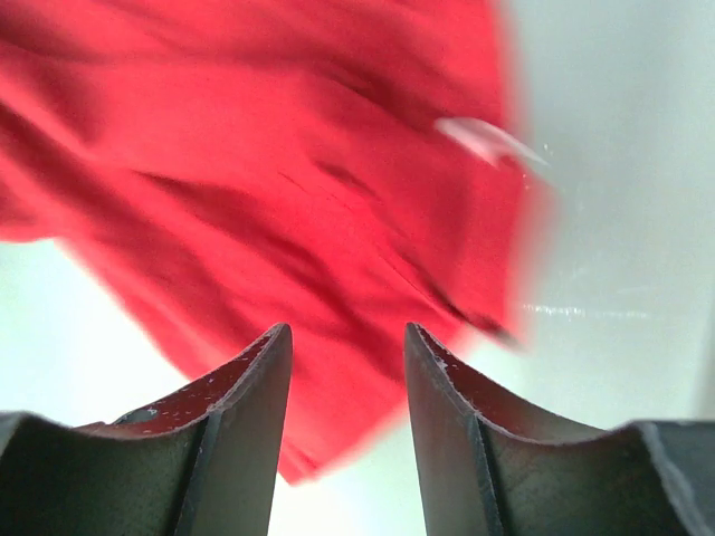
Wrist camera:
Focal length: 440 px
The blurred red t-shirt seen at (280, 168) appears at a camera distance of 21.4 centimetres.
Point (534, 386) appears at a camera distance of 21.9 centimetres.
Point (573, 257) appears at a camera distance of 19.8 centimetres.
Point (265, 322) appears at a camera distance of 24.0 centimetres.
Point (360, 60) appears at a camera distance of 19.3 centimetres.
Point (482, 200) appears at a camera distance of 19.9 centimetres.
